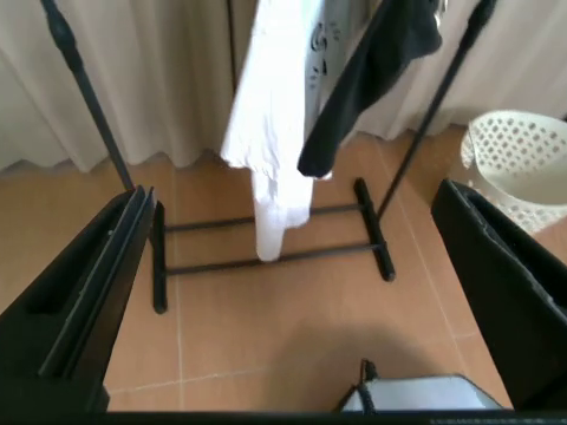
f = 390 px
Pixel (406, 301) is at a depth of 1.28 metres.
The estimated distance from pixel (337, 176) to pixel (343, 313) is 0.55 metres.
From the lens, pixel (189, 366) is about 1.15 metres away.
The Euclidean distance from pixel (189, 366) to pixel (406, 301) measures 0.72 metres.
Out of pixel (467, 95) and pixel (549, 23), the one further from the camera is pixel (467, 95).
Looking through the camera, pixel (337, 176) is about 1.54 metres away.
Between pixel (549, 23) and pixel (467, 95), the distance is 0.32 metres.
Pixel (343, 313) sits 1.25 metres from the camera.
